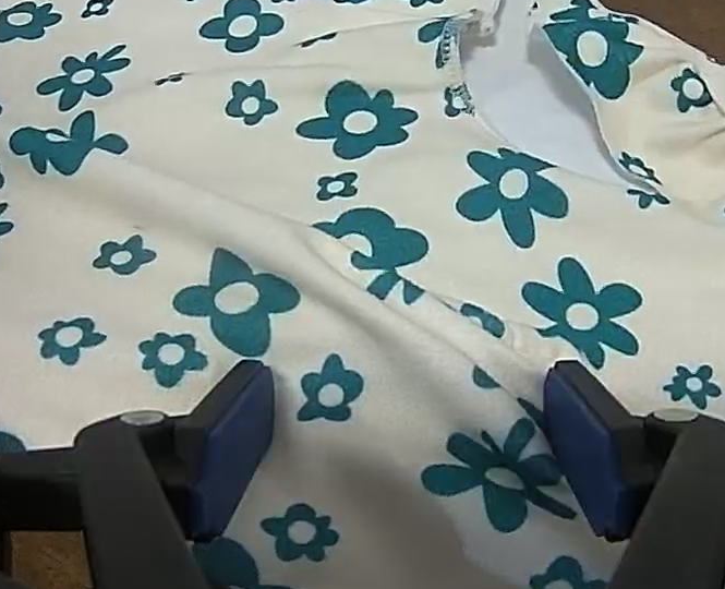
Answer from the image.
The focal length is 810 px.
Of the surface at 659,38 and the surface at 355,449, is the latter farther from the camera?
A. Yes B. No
B

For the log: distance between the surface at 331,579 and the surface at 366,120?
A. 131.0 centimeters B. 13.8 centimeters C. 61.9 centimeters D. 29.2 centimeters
B

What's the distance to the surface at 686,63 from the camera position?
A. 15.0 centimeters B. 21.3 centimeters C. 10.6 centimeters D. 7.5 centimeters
B

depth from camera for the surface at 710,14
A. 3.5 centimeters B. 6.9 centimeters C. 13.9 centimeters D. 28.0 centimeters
D

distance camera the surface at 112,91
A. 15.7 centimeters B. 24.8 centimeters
B

